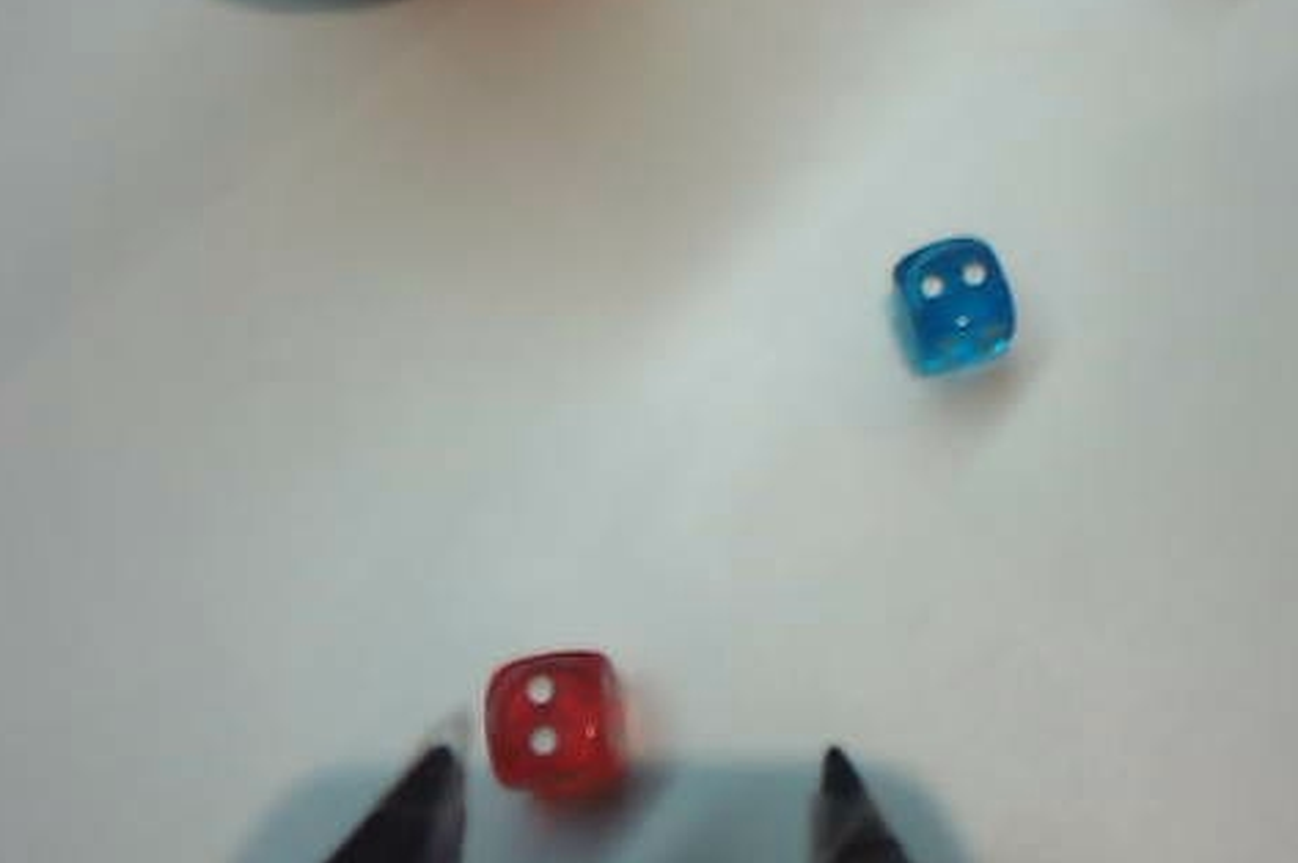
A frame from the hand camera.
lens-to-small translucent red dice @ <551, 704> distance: 12.1 cm
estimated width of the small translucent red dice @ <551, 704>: 1.3 cm
